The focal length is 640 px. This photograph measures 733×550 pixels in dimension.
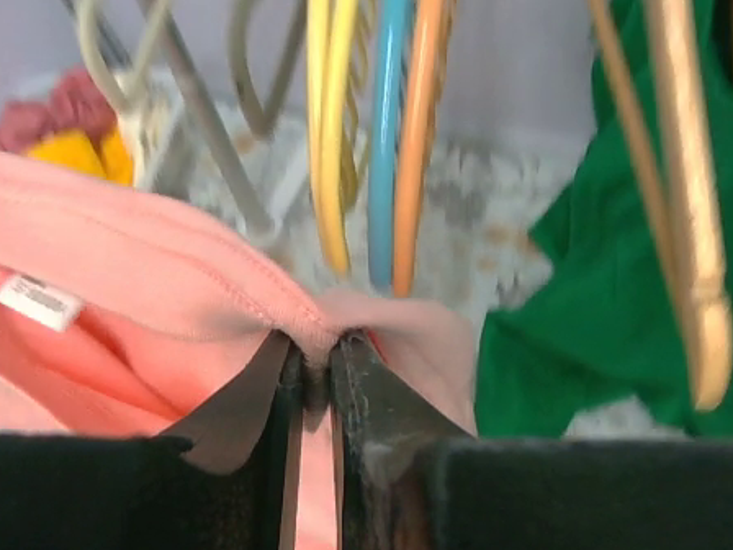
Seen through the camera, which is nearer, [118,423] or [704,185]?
[118,423]

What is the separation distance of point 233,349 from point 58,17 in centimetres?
89.8

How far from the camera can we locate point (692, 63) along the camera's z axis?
0.279m

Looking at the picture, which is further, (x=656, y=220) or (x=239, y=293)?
(x=656, y=220)

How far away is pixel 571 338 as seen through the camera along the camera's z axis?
20.68 inches

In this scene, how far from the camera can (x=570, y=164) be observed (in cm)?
76.3

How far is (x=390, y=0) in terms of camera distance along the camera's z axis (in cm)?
28.1

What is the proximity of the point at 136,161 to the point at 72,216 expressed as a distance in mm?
639

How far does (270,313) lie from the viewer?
0.130 meters

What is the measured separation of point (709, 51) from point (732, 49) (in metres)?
0.018

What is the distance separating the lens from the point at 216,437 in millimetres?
78

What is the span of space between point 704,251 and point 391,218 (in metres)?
0.132

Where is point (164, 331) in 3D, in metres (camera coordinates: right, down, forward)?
(-0.049, 0.014, 0.152)

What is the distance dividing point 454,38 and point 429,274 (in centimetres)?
26.3

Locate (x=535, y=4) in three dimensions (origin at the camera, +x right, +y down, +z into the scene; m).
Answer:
(0.167, -0.268, 0.630)

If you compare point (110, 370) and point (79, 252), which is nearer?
point (79, 252)

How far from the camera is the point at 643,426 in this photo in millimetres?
603

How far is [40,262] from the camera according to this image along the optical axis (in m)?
0.153

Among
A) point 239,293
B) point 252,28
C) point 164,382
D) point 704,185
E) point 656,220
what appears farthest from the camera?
point 252,28

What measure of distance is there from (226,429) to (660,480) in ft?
0.188

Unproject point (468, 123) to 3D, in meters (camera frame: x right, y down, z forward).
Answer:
(0.128, -0.192, 0.813)

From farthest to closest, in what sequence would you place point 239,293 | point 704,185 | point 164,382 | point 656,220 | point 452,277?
point 452,277 → point 656,220 → point 704,185 → point 164,382 → point 239,293

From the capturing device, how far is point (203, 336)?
149mm
